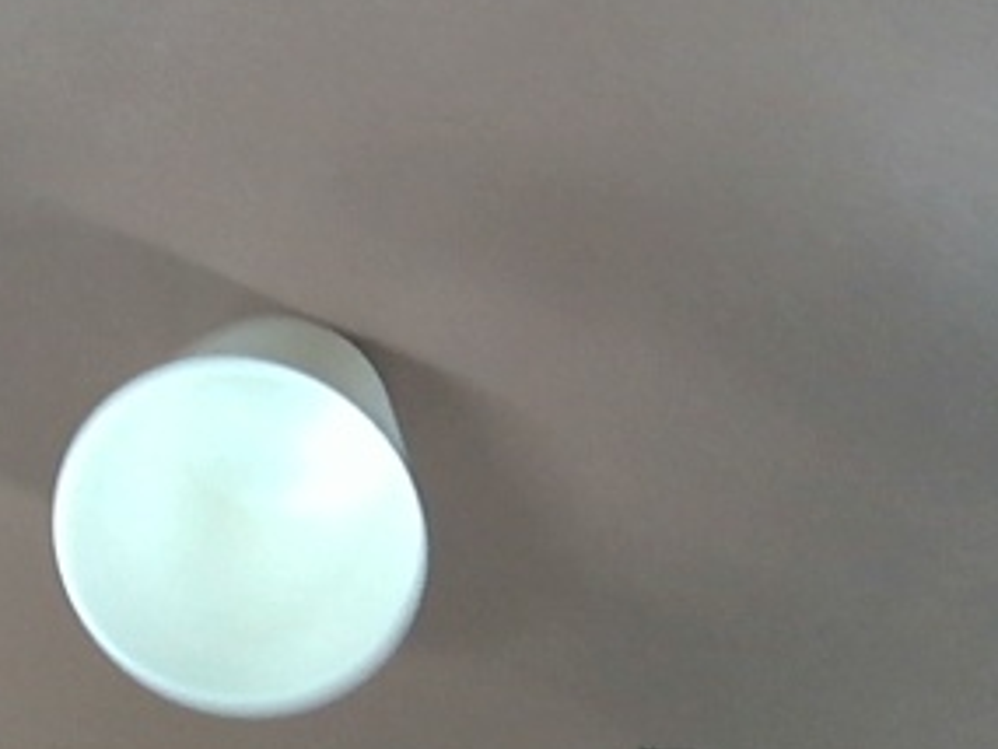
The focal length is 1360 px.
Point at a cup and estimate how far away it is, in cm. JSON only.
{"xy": [236, 533], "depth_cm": 29.7}
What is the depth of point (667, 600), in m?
0.365
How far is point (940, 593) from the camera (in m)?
0.360
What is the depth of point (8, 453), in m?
0.368
